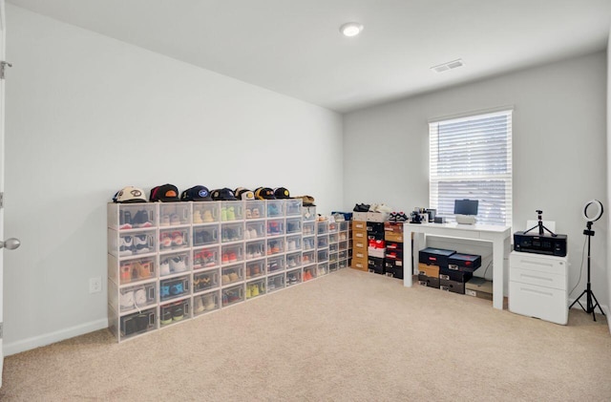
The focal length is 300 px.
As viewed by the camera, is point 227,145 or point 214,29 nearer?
point 214,29

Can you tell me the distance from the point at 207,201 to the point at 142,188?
0.62m

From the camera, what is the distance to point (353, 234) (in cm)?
460

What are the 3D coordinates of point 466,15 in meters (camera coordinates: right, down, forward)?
(1.27, -1.46, 2.37)

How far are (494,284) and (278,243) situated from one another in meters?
2.37

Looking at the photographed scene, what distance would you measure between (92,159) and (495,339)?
3.71m

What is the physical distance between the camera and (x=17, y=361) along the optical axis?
2129 millimetres

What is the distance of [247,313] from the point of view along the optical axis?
2.94m

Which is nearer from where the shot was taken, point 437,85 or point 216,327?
point 216,327

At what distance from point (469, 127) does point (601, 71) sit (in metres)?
1.27

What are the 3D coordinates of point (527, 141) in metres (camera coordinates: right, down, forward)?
(2.53, -0.67, 3.41)

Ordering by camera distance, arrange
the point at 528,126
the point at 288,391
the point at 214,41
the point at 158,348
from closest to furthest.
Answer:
the point at 288,391, the point at 158,348, the point at 214,41, the point at 528,126

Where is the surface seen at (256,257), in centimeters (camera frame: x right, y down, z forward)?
(-56, 64, 340)

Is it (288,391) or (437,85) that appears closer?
(288,391)

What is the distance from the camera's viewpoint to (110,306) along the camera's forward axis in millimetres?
2637

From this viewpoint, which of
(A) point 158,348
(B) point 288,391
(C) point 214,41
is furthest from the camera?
(C) point 214,41

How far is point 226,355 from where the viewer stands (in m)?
2.20

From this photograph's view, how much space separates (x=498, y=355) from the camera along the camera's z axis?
2.18 meters

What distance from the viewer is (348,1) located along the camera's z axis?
2.20 meters

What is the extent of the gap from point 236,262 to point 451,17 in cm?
296

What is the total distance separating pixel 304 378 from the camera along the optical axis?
1.93m

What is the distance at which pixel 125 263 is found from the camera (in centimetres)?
253

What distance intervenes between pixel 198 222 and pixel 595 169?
13.1 feet
